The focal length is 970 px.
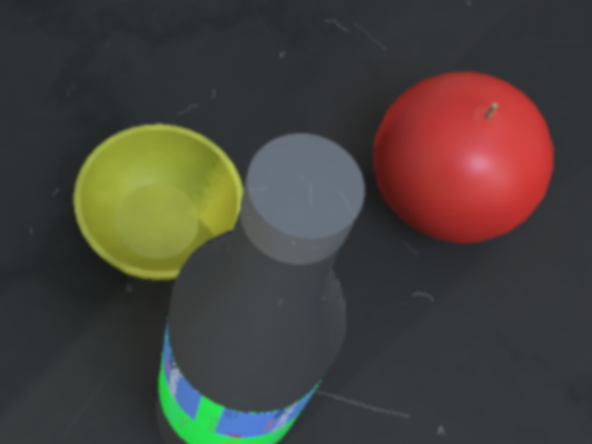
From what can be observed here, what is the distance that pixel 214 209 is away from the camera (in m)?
0.489

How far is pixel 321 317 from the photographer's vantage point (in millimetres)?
307

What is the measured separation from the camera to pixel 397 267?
1.653 feet

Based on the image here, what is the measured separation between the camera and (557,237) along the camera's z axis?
0.526 metres

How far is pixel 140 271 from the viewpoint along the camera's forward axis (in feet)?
1.470

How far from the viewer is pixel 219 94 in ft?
1.740

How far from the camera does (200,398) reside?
34.5 cm

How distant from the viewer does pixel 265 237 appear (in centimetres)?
25.3
